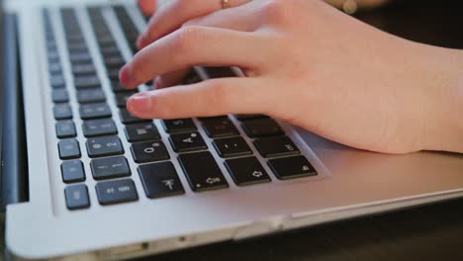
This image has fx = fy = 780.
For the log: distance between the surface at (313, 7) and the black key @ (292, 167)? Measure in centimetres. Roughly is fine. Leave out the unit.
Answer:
7
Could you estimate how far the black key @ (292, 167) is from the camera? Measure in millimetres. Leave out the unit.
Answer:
278
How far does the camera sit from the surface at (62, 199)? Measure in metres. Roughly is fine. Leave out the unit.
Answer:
0.26
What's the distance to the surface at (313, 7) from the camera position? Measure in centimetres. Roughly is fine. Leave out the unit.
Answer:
31
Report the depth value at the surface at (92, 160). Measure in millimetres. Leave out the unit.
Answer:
278
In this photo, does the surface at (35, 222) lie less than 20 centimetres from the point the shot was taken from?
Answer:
No
